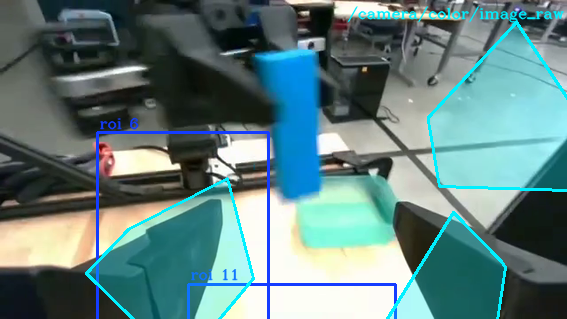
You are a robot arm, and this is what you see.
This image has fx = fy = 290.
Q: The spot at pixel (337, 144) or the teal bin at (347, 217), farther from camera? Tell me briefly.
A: Probably the spot at pixel (337, 144).
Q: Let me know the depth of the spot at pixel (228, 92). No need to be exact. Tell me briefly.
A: Maybe 129mm.
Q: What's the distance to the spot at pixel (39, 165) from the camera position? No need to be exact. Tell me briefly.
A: 464mm or so.
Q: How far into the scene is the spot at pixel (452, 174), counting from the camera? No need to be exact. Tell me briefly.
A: Estimated at 2098mm.
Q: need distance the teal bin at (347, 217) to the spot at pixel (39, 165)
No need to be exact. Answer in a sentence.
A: I'd say 549mm.
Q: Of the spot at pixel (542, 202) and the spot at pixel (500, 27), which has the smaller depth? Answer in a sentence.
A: The spot at pixel (542, 202) sits closer.
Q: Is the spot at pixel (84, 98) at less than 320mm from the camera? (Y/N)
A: Y
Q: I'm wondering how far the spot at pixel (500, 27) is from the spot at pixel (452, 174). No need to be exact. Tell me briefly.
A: About 2319mm apart.
